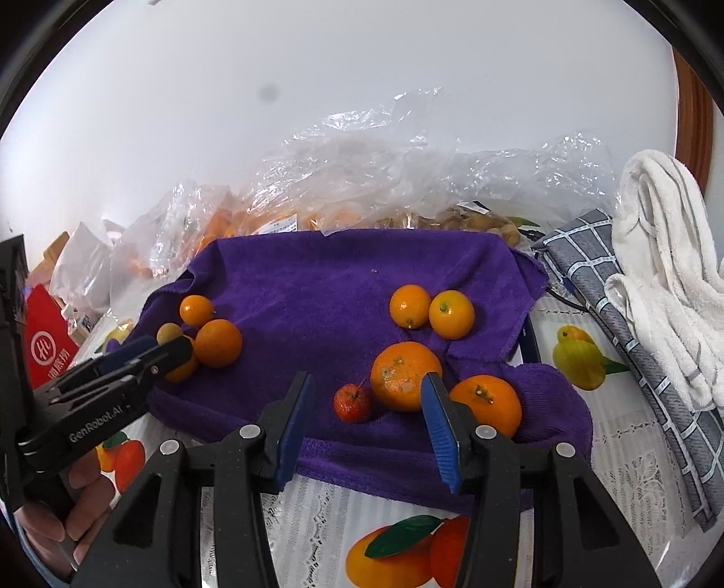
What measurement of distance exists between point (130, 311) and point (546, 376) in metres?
0.46

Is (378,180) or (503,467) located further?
(378,180)

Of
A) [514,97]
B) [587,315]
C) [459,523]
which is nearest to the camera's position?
[459,523]

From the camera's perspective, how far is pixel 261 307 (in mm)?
244

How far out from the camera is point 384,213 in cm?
26.9

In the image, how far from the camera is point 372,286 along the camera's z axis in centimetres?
24.5

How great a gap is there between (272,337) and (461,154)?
0.24m

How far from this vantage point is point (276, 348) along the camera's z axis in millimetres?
206

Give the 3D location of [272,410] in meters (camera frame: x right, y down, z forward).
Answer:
(-0.032, 0.035, 0.087)

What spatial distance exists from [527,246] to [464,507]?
0.849 feet

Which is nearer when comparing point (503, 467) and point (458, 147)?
point (503, 467)

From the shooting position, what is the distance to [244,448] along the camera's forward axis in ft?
0.22

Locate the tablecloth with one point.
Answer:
[634, 475]

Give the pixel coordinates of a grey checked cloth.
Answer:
(634, 362)

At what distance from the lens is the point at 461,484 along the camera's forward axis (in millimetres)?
63

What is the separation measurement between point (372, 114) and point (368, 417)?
0.916 ft

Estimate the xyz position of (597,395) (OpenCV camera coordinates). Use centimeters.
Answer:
(16.1, 6.1, 14.0)

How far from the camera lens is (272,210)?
30.0 centimetres

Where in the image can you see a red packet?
(45, 353)

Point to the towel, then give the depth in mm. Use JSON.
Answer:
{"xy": [317, 281], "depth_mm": 264}

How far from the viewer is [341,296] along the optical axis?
0.24 meters

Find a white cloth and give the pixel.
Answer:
[665, 281]

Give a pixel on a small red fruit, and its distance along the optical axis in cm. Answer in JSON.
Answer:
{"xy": [353, 403], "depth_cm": 14.8}
